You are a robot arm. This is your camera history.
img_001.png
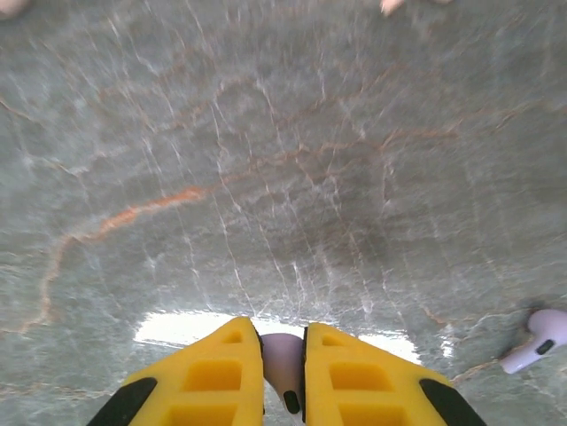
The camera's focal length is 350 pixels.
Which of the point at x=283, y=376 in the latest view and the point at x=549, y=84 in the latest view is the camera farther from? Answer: point at x=549, y=84 in the latest view
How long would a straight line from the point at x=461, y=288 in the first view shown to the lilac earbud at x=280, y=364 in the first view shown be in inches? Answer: 3.7
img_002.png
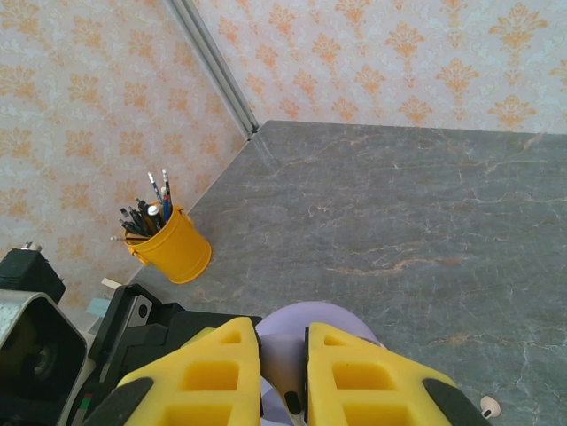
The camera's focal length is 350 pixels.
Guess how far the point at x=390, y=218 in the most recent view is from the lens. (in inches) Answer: 20.1
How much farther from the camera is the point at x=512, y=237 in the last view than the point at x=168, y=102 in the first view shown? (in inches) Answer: 10.4
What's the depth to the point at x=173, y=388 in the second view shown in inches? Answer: 2.4
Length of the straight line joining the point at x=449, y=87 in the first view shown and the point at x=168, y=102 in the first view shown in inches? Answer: 4.7
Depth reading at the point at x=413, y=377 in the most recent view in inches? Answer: 2.5
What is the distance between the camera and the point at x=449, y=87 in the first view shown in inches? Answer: 5.5
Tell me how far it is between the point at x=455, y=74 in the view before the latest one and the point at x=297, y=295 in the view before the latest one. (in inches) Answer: 4.5
